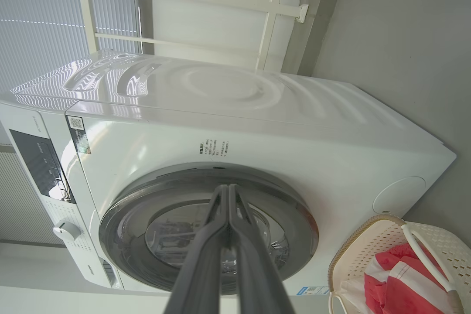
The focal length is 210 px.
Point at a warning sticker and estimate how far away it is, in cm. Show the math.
Position in the image: (213, 147)
Opposite edges: (199, 146), (228, 148)
Size in the image = sqrt((228 - 199)^2 + (148 - 146)^2) = 29 px
Actual size: about 5.0 cm
Depth = focal length * actual size / size in the image = 210 * 5.0 / 29 = 36.2 cm
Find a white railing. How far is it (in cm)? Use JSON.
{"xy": [298, 13], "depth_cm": 106.4}
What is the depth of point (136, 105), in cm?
38.7
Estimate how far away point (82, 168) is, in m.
0.40
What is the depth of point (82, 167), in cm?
40.0
